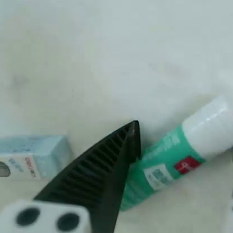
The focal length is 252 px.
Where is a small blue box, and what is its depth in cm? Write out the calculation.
Location: (16, 156)
Endpoints: (19, 136), (20, 179)
Span in the image = sqrt((20 - 19)**2 + (179 - 136)**2) = 43 px
True span ~ 2.3 cm
Distance from the camera = focal length * true span / span in the image = 252 * 2.3 / 43 = 13.5 cm
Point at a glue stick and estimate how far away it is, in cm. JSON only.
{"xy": [184, 160], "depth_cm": 11.8}
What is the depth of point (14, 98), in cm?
13.4
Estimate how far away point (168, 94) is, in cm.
12.4
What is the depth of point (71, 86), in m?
0.128
